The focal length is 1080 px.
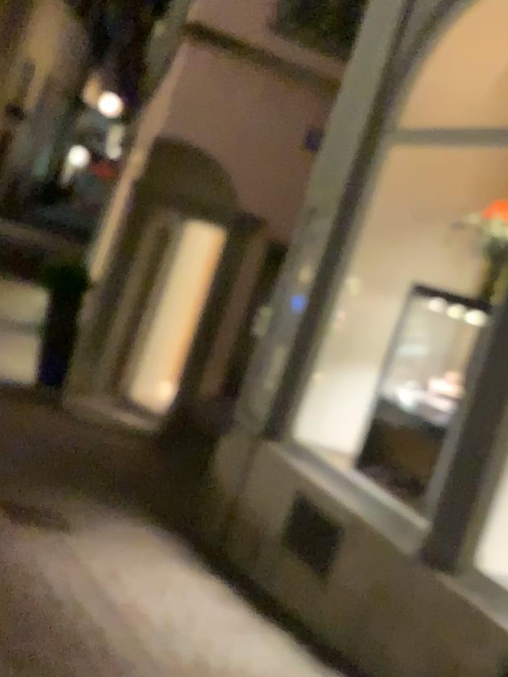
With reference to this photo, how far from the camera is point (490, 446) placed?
15.6ft

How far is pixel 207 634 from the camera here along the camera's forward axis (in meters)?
4.99

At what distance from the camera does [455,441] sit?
497 cm

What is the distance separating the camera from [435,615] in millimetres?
4720

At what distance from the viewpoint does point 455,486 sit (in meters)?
4.83
